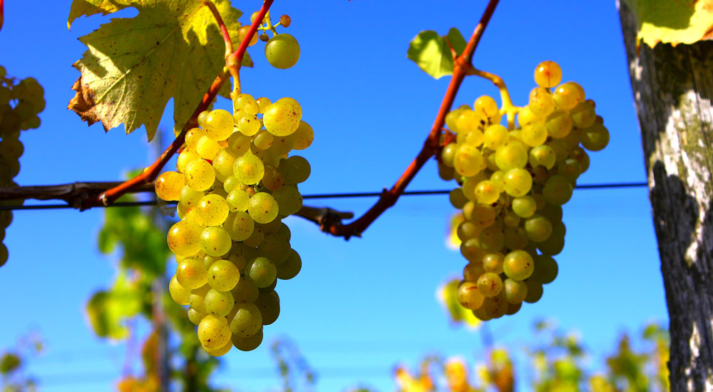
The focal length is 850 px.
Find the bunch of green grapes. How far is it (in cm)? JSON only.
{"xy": [237, 218], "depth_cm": 45.9}
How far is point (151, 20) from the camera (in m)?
0.492
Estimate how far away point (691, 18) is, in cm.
51.2
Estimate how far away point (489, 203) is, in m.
0.515
